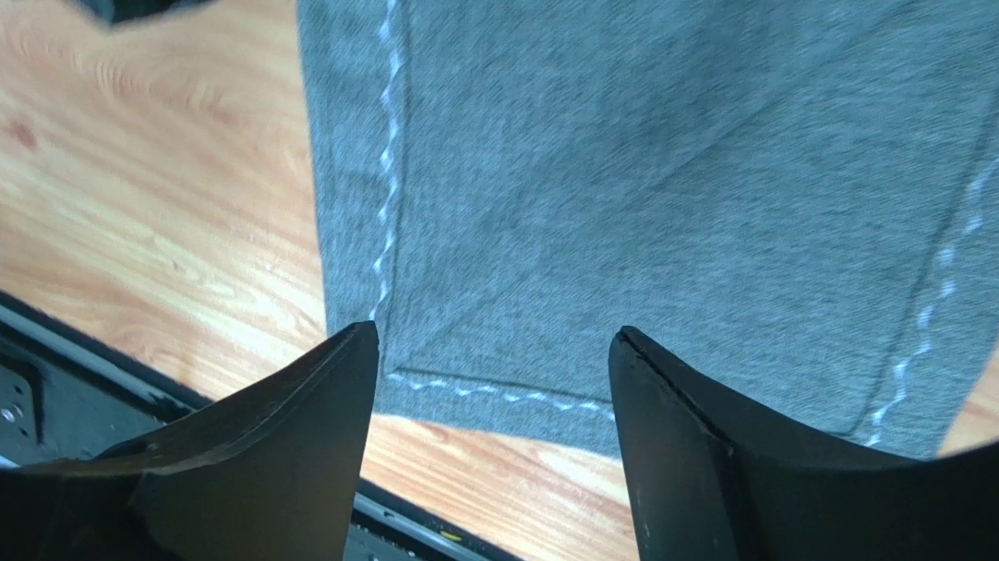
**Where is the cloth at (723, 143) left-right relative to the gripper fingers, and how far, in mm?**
right 79 mm

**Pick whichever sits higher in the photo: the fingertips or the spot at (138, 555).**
the fingertips

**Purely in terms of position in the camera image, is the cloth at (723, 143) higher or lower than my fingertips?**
higher

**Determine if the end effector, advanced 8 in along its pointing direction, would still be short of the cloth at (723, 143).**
no

